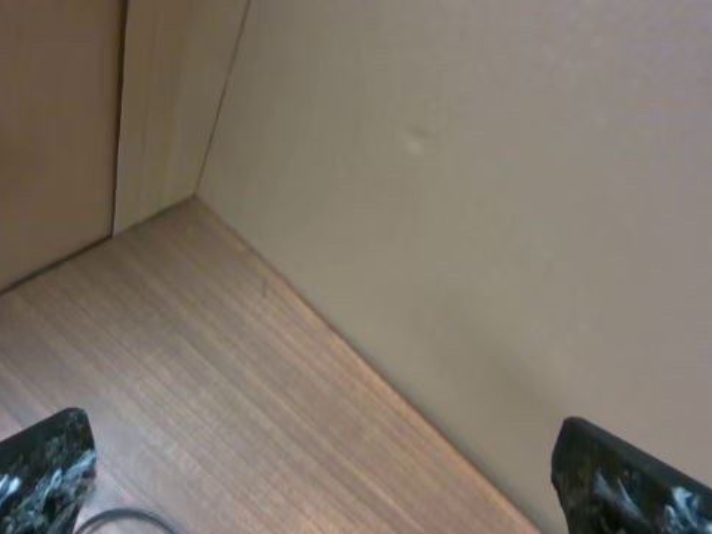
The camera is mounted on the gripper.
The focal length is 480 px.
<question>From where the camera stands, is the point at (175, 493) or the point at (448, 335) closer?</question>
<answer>point at (175, 493)</answer>
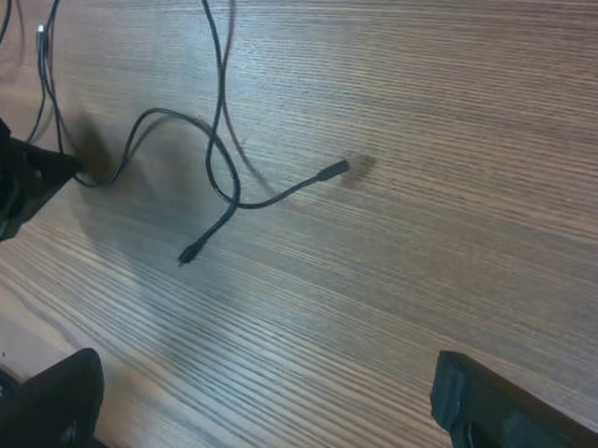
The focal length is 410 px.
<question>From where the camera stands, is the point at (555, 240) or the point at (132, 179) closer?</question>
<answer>point at (555, 240)</answer>
